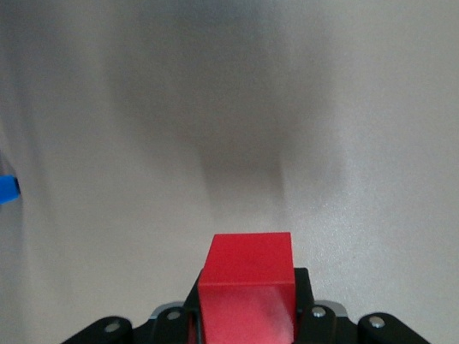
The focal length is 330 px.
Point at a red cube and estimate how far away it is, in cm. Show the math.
Pixel: (249, 291)
Opposite edges: (199, 295), (295, 293)
Span in the image = √((295 − 199)² + (295 − 293)²) = 96 px
Actual span ≈ 3.4 cm
Depth = focal length × actual span ÷ span in the image = 330 × 3.4 ÷ 96 = 11.7 cm
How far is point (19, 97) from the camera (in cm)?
22.0
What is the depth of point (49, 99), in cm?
21.9
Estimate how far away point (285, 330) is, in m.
0.12
